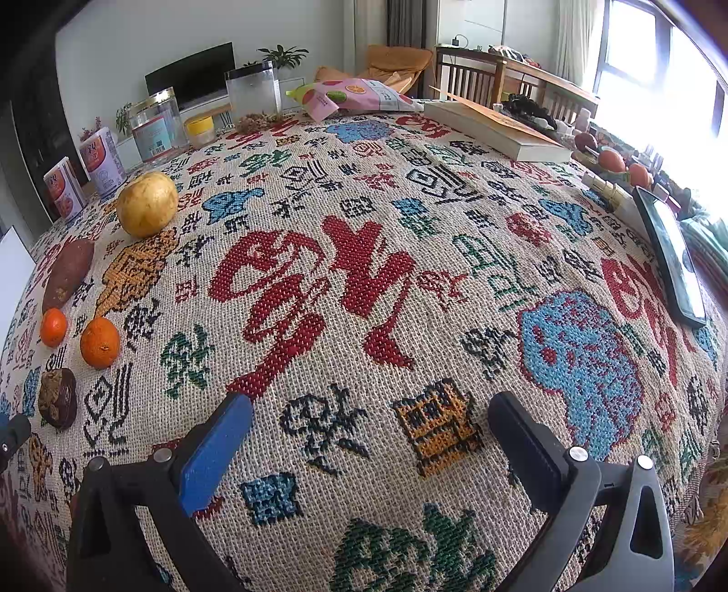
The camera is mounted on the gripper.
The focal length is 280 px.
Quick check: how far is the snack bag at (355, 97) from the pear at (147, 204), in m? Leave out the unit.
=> 0.329
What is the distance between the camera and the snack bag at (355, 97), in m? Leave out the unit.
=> 0.329
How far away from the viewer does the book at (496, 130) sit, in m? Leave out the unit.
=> 0.268
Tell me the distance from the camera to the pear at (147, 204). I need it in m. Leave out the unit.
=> 0.164
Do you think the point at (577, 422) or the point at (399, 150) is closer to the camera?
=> point at (577, 422)
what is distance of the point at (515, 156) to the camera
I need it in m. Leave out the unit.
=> 0.263
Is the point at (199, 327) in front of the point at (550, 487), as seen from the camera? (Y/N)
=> N.
